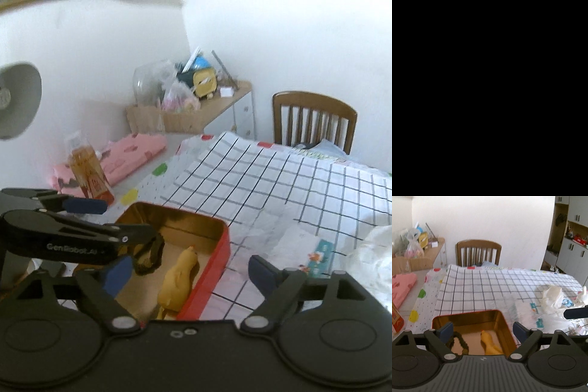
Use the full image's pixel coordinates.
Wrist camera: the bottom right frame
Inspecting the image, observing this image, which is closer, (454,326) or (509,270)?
(454,326)

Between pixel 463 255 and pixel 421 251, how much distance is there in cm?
58.1

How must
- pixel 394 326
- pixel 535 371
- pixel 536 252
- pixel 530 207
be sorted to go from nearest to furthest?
pixel 535 371, pixel 394 326, pixel 530 207, pixel 536 252

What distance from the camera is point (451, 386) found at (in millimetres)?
34

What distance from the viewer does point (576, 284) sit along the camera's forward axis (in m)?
0.62

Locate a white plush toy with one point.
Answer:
[584, 296]

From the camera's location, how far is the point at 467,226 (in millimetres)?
976

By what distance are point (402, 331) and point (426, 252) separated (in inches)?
26.13

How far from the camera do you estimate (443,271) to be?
54.9 cm

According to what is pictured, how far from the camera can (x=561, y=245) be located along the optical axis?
231.9 cm

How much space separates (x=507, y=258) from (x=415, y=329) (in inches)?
48.87

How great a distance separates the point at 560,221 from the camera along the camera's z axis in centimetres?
216.1

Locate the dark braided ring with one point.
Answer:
(460, 341)

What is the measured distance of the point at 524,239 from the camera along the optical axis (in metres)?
1.19

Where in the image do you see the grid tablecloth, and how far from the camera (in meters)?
(484, 286), 0.479 meters

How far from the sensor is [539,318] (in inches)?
13.38

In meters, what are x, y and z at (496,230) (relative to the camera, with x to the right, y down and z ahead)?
(0.071, -0.678, 1.065)

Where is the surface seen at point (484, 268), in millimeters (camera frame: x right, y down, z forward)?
(-30, -137, 602)

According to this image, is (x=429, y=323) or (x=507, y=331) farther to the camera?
(x=429, y=323)

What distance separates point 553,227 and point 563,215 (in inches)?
20.75
